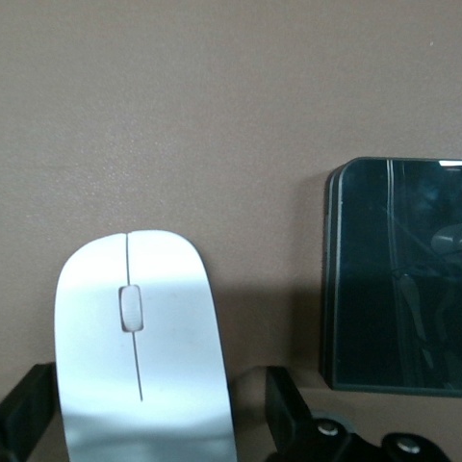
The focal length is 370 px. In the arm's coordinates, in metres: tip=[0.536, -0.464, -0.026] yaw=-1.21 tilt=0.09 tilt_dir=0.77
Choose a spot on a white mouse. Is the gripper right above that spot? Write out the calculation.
White mouse: at (140, 370)
Spot straight below the gripper: (159, 376)
Offset right in the picture ≈ -0.002 m
Offset up in the picture ≈ 0.017 m
Picture right, in the arm's axes = (cos(yaw), sin(yaw)) = (cos(-1.21), sin(-1.21)) = (0.353, -0.936)
Picture up, in the arm's axes = (-sin(yaw), cos(yaw)) = (0.936, 0.353)
Move = offset right × picture right + offset up × picture up = -0.002 × (0.353, -0.936) + 0.017 × (0.936, 0.353) = (0.015, 0.008) m
Target = tip + move = (0.536, -0.464) + (0.015, 0.008) = (0.551, -0.456) m
Length of the move = √(0.015² + 0.008²) = 0.017 m
Lined up (within 0.02 m)? 0.017 < 0.02, so yes
